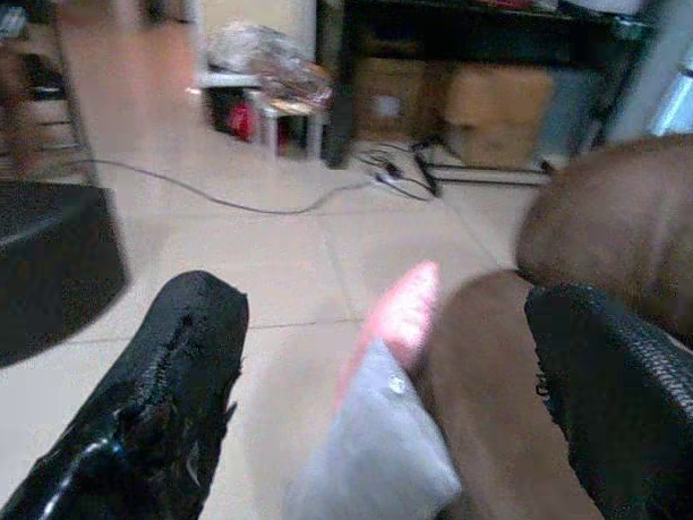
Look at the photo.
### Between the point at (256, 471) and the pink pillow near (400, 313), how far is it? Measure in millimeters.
About 449 mm, straight-line.

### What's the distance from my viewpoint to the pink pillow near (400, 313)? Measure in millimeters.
Close to 853 mm.

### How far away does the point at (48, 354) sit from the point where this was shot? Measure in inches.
The camera is 44.9 in from the point at (48, 354).

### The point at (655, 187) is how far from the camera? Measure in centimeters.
The camera is 78.5 cm from the point at (655, 187).

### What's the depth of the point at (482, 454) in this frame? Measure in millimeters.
The point at (482, 454) sits about 604 mm away.

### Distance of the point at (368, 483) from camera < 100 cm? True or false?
true

